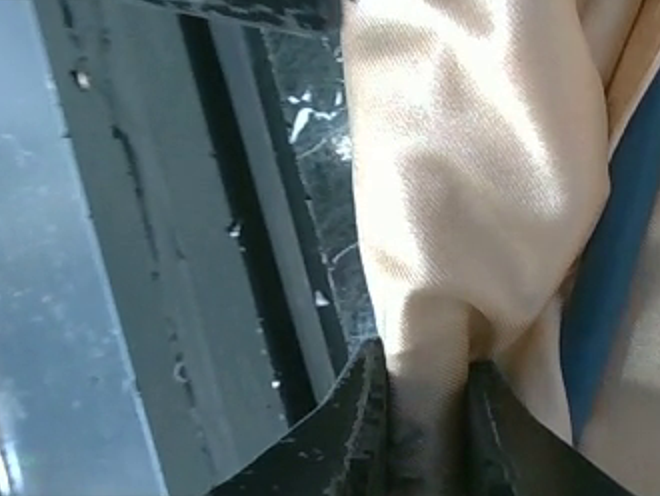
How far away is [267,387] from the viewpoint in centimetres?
25.4

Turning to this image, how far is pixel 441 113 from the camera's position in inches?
4.60

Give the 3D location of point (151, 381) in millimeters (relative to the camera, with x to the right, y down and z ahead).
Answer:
(-72, 54, 329)

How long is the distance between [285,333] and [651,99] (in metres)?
0.154

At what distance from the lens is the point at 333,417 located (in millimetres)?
107

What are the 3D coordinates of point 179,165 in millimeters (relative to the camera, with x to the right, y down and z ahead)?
(-49, -28, 271)

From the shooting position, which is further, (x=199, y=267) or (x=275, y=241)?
(x=199, y=267)

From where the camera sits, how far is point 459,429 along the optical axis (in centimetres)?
12.6

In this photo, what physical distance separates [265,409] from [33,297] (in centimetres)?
25.2

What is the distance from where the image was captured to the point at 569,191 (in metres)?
0.113

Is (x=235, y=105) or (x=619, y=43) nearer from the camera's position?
(x=619, y=43)

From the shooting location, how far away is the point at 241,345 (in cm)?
26.3

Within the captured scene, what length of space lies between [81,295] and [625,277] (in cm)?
30.7

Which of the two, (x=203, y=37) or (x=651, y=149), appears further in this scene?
(x=203, y=37)

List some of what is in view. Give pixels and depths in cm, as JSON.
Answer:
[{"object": "utensil", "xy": [631, 239], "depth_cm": 12.8}, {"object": "napkin", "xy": [475, 115], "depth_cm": 11.5}]

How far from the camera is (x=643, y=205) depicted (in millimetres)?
125

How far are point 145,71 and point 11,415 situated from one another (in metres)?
0.385

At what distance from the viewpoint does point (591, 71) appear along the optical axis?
0.111 meters
